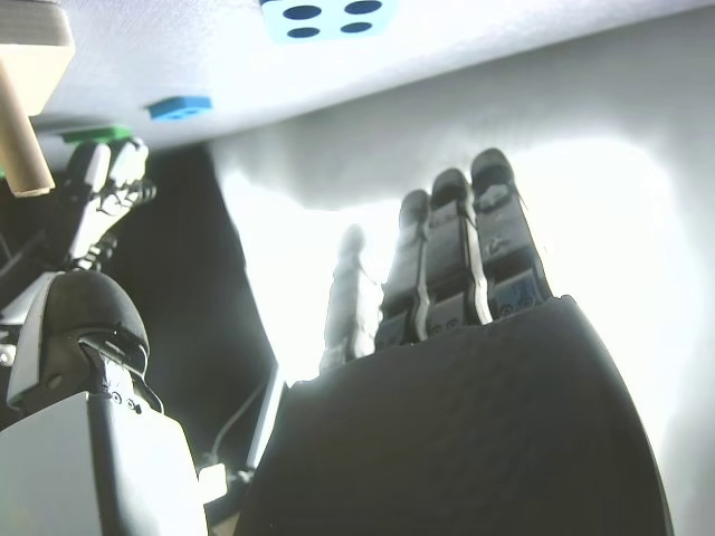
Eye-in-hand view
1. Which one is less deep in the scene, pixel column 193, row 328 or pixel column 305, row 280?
pixel column 305, row 280
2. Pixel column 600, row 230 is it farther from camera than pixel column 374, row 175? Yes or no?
No
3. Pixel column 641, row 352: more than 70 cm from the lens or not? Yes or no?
No
